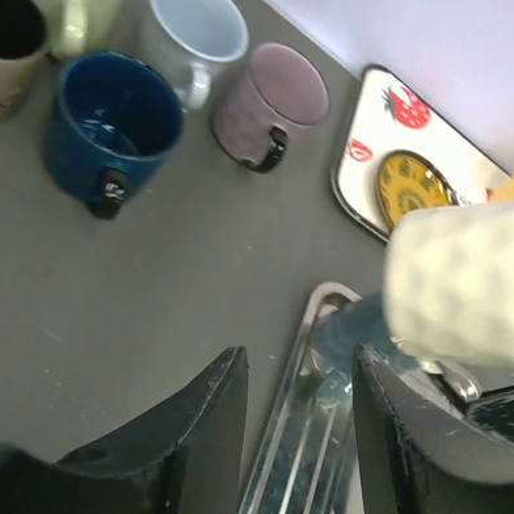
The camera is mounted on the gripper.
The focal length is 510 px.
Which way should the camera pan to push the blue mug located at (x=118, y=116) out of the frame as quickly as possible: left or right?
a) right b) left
a
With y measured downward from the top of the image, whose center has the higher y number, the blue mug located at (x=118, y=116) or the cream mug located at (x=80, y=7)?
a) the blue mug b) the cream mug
a
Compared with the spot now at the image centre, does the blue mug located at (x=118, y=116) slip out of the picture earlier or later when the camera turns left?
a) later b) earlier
a
